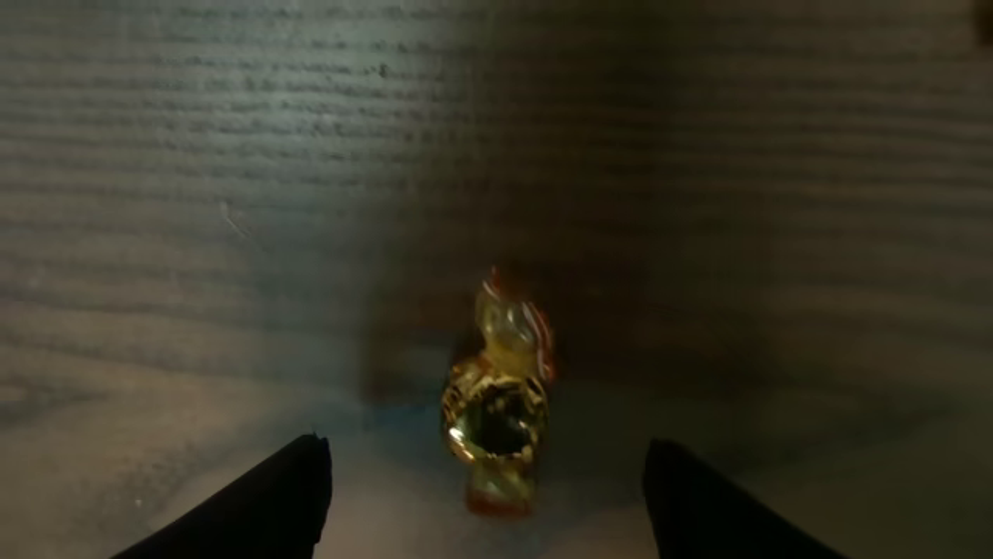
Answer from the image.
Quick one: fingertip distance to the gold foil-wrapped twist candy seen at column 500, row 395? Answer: About 11 mm from the gold foil-wrapped twist candy seen at column 500, row 395.
